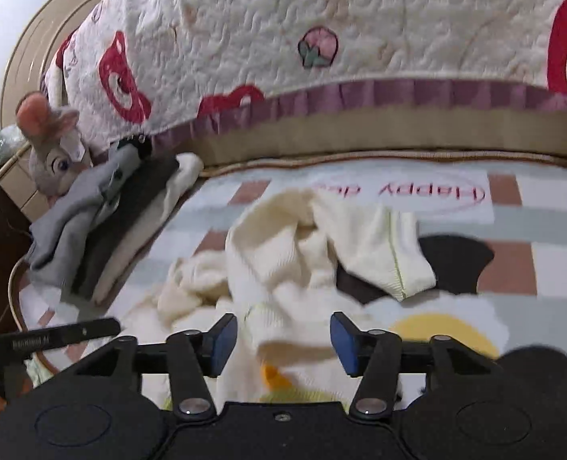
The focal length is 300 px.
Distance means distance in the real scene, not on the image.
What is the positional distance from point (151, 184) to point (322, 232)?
39.3 cm

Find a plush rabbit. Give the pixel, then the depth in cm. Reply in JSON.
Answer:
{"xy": [51, 151], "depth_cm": 60.1}

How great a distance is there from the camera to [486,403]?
0.159ft

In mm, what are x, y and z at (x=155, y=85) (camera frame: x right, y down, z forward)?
(-285, -330, 571)

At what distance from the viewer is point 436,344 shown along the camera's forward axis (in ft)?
0.275

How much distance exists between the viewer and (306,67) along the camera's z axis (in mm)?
432

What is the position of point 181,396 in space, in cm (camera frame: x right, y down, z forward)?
(-2.4, 3.8, 5.9)

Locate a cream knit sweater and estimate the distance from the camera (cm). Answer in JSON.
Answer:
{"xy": [298, 252], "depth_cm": 32.4}

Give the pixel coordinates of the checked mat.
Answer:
(558, 219)

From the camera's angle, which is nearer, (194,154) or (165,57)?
(165,57)

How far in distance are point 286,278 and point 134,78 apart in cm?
60.4

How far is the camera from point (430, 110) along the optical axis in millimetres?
392

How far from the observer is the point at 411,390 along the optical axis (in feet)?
0.631

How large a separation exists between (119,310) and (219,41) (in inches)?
20.07

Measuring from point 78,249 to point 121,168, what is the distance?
0.562ft

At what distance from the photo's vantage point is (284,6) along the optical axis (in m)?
0.363

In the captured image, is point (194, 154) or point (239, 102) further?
point (194, 154)

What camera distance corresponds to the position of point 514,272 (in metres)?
0.240

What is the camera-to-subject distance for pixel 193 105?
0.577 metres
